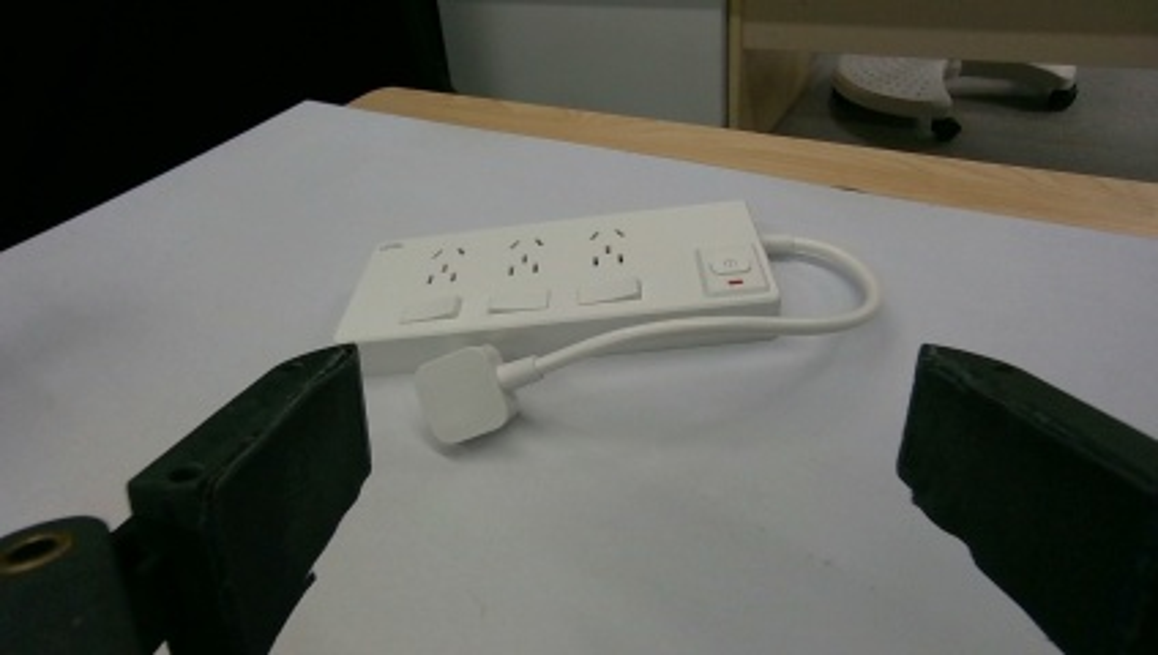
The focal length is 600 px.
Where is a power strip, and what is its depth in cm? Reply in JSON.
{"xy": [520, 287], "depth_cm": 29.5}
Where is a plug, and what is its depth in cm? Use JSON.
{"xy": [468, 402], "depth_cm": 24.6}
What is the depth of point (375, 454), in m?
0.26
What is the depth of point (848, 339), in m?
0.27
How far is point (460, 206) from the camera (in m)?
0.42
